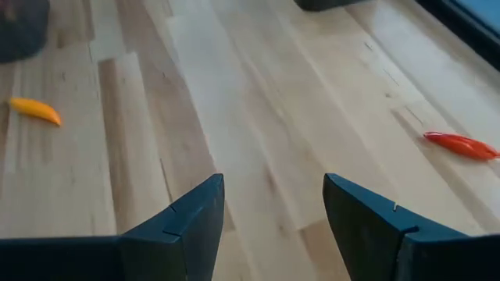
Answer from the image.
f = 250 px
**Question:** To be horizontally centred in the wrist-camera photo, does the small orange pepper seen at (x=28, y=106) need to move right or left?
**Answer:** right

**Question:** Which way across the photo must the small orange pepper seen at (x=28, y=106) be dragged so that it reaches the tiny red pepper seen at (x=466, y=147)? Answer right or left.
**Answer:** right

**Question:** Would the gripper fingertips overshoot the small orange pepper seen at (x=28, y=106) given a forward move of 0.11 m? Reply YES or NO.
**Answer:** NO.

